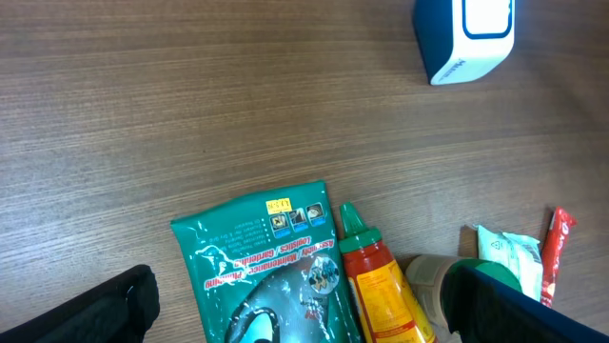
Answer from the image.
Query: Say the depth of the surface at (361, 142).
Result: 33.3 centimetres
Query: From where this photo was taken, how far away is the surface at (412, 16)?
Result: 38.6 centimetres
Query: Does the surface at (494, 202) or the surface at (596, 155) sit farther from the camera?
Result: the surface at (596, 155)
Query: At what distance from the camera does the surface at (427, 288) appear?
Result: 27.1 centimetres
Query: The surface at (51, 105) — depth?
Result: 25.5 centimetres
